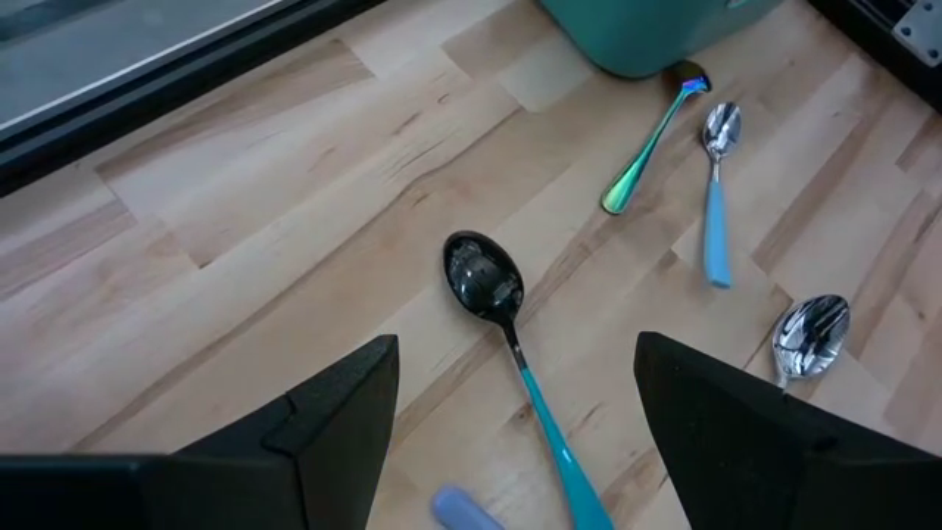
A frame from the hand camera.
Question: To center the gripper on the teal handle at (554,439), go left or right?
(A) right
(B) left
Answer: (A) right

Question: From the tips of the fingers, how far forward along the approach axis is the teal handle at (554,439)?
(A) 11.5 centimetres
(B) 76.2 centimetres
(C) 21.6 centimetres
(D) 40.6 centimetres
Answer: (A) 11.5 centimetres

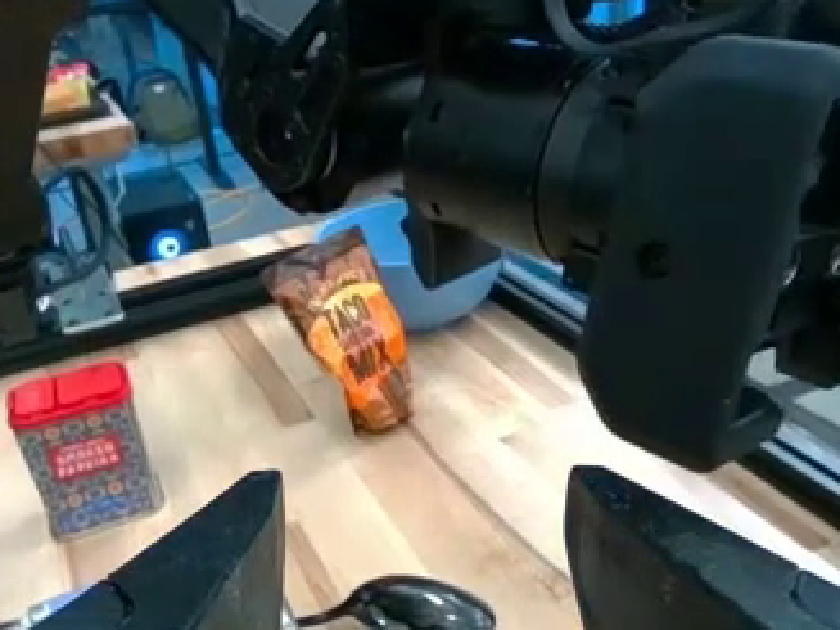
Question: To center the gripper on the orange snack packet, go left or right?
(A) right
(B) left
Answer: (B) left

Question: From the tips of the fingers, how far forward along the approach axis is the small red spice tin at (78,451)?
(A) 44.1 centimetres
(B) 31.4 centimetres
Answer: (B) 31.4 centimetres

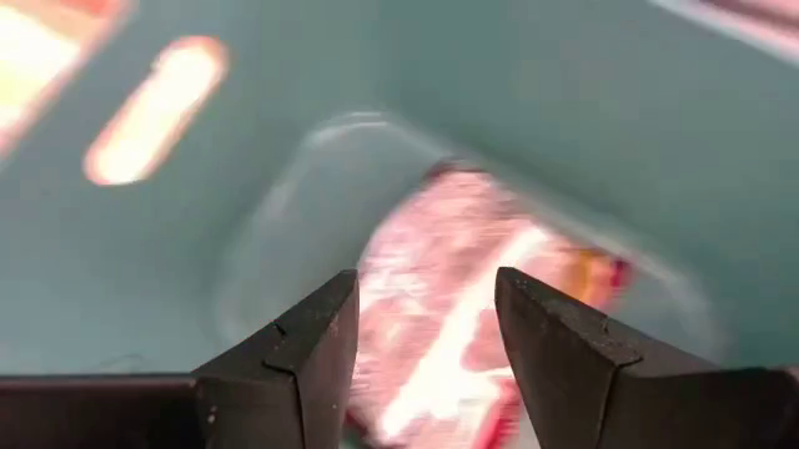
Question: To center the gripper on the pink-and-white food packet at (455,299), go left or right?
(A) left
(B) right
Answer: (B) right

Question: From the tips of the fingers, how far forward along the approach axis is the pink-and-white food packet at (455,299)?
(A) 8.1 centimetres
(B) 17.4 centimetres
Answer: (A) 8.1 centimetres

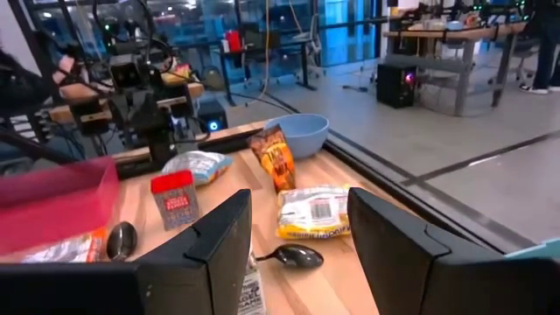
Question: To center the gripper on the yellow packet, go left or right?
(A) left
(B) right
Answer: (B) right

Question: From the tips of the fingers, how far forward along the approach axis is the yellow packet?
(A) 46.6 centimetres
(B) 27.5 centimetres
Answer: (B) 27.5 centimetres

